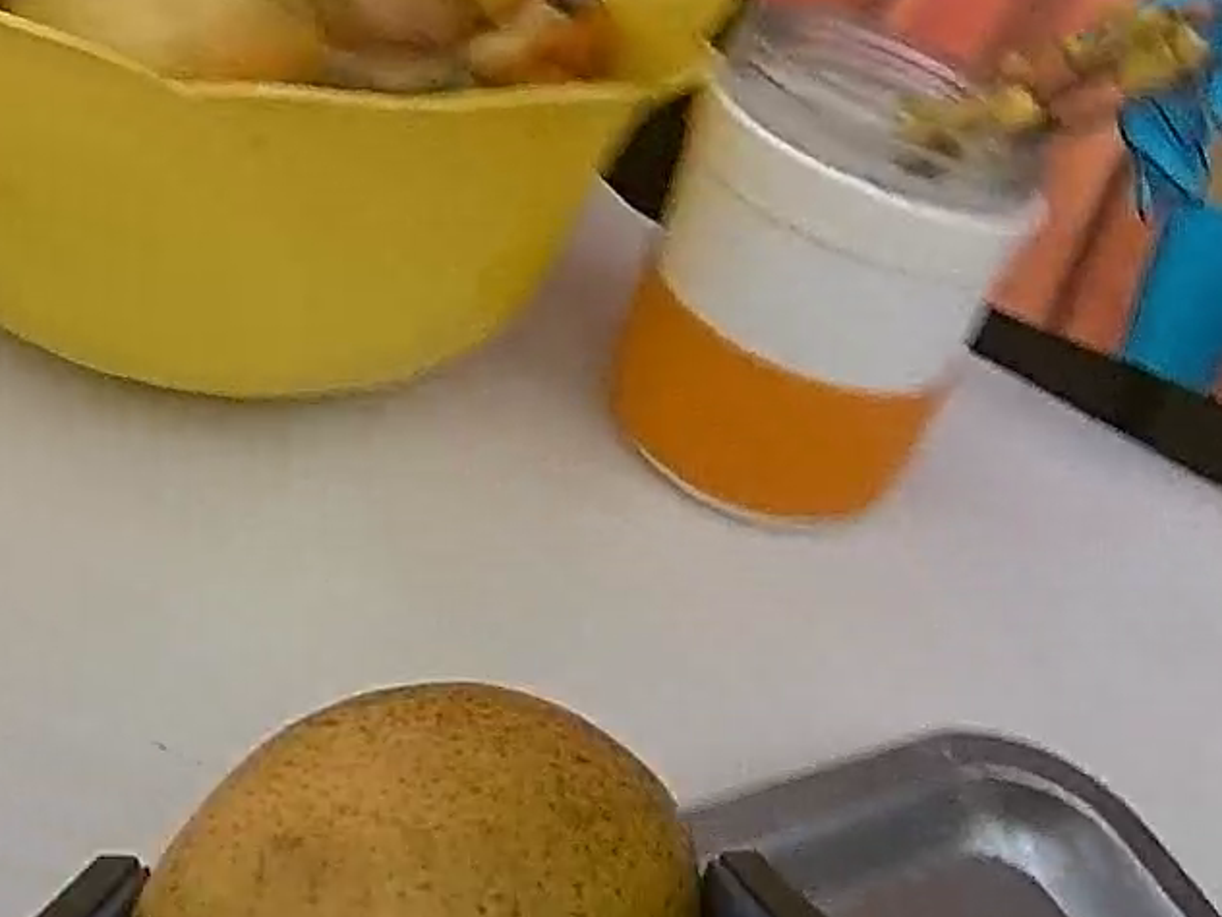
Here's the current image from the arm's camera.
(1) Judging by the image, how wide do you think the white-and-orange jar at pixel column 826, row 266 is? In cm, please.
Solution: 7.6 cm
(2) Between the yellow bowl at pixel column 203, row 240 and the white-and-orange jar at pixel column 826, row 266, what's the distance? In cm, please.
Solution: 13.0 cm
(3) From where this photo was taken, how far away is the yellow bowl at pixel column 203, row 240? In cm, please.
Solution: 26.7 cm
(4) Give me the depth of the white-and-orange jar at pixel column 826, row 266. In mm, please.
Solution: 293 mm
